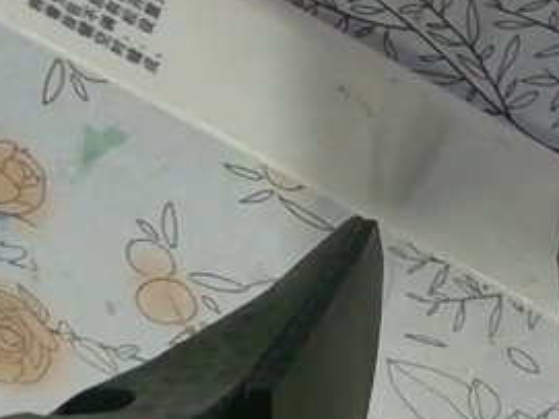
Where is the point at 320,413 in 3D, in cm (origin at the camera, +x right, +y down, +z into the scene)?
(0.5, 2.1, 9.8)

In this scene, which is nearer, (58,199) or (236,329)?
(236,329)

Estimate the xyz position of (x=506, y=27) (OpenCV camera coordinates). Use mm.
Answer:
(36, -29, 136)

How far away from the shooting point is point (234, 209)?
17.1 cm

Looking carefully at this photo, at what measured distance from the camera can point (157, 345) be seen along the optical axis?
0.639ft

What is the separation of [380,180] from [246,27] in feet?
0.114

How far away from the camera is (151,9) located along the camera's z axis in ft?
0.509

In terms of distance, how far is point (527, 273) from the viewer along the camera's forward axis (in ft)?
0.518

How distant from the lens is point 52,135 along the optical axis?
176 millimetres

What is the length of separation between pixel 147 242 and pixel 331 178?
4.1cm

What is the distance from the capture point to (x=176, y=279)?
0.184m

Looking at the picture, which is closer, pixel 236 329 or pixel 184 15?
pixel 236 329

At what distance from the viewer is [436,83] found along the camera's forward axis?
145mm

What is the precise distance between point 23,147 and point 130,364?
0.051 meters

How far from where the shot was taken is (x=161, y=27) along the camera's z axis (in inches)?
6.16

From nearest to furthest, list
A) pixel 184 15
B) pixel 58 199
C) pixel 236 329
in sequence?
pixel 236 329 → pixel 184 15 → pixel 58 199

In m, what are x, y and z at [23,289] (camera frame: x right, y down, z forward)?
(-0.050, 0.016, 0.198)

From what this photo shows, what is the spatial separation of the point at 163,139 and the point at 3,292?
0.056 meters

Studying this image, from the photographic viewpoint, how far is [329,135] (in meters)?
0.157

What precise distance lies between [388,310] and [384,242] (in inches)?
0.60

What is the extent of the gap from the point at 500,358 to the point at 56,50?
0.098 meters

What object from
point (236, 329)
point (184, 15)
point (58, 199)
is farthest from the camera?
point (58, 199)
